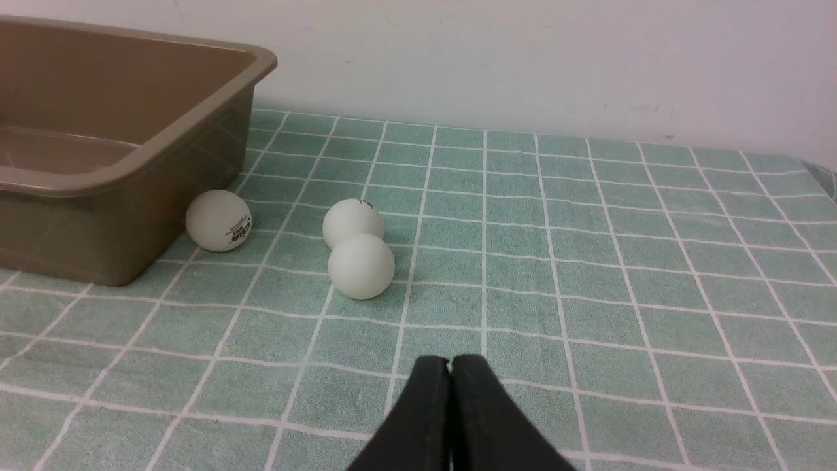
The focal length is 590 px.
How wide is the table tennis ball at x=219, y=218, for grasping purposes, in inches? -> 1.6
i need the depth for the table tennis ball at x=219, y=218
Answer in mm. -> 380
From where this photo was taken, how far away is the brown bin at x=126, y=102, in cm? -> 47.8
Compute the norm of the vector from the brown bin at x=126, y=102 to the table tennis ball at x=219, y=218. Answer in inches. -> 6.9
